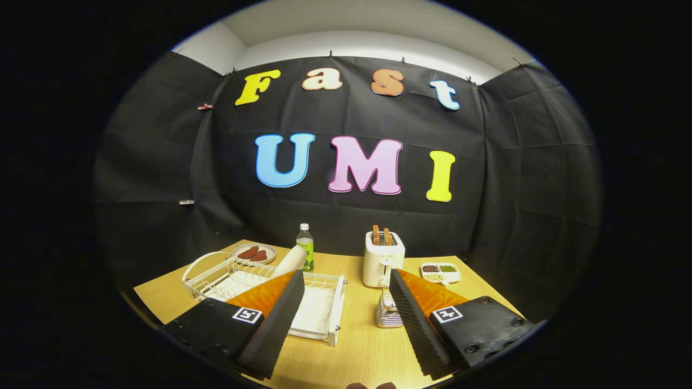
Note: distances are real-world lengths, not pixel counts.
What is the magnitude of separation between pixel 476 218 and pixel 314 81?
132.6cm

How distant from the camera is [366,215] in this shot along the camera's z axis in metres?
0.841

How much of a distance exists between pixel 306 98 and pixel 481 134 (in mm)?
1087

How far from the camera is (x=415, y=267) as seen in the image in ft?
2.216

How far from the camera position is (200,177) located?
0.768 meters

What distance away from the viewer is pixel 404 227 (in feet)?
2.800

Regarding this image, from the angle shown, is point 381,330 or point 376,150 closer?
point 381,330

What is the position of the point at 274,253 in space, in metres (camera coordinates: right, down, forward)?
(-0.332, 0.253, 0.684)

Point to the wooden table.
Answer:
(357, 340)

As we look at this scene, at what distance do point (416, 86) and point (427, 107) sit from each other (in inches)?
7.26

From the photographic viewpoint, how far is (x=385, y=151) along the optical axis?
0.813m

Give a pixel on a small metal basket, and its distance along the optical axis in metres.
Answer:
(388, 312), 0.307 metres

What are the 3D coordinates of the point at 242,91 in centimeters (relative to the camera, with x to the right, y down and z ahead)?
(-70.5, -82.5, 75.0)

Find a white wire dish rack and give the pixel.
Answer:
[227, 275]

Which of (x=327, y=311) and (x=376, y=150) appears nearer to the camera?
(x=327, y=311)

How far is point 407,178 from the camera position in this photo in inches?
32.83

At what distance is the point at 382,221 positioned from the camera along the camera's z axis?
84.6 cm

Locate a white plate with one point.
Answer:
(290,261)

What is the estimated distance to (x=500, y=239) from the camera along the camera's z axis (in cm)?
72.4

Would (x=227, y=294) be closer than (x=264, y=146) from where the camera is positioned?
Yes

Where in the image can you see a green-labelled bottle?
[306,246]

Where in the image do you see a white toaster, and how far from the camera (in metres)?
(383, 258), 0.488 metres

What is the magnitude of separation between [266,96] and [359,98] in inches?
21.44
